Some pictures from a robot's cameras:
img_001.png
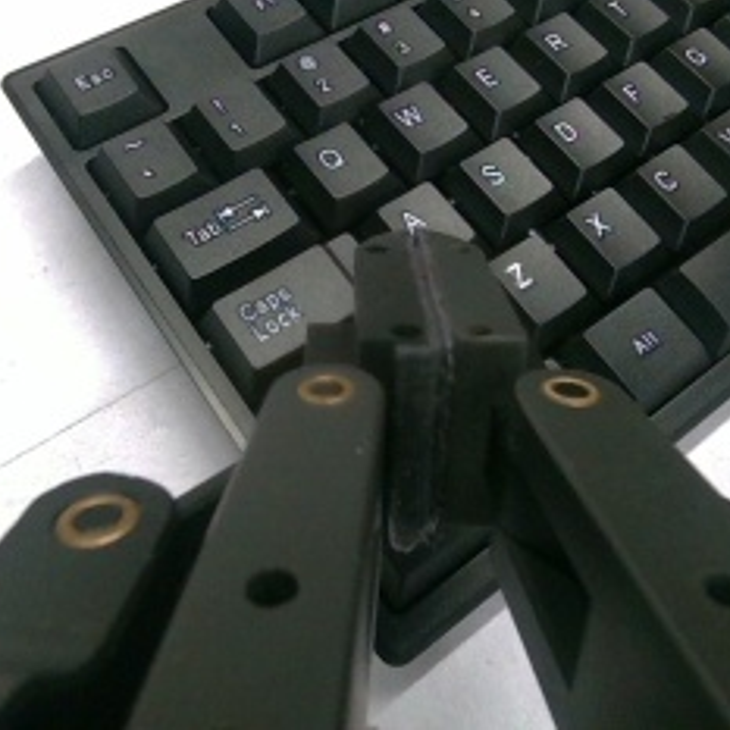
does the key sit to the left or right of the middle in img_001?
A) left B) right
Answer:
A
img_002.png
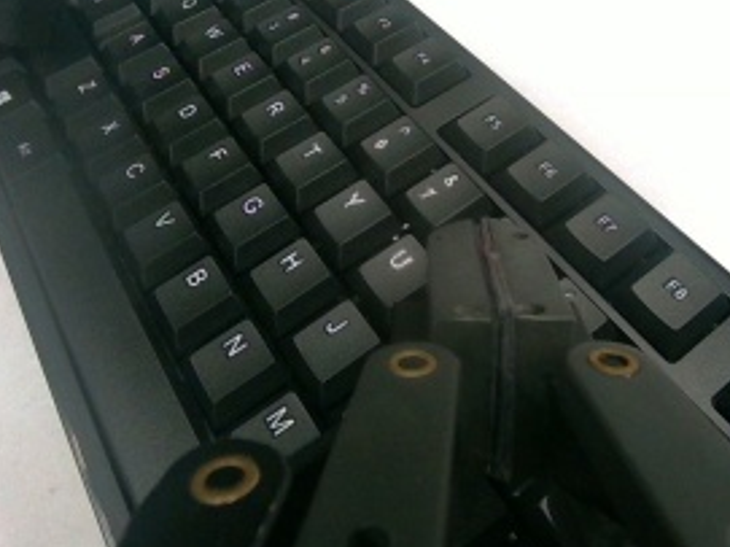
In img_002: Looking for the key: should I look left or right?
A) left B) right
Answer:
A
